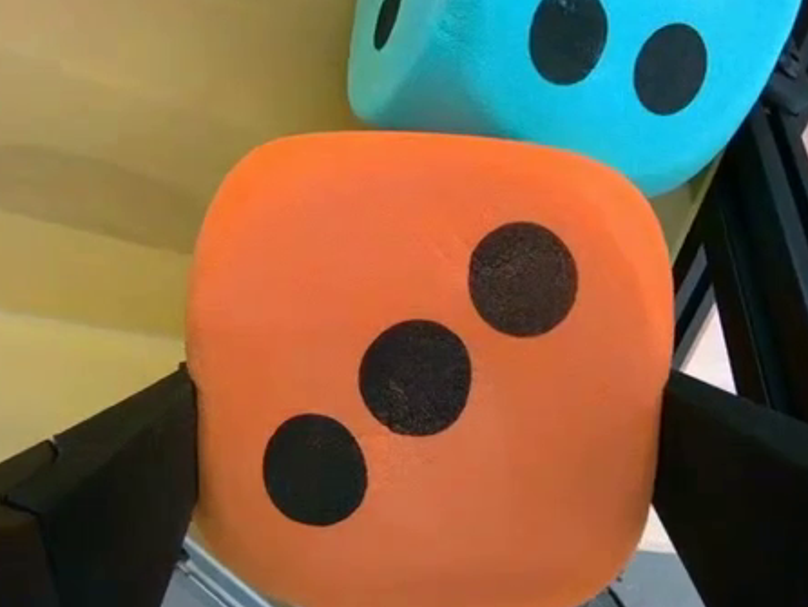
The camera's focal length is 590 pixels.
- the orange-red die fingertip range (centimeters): 2.2
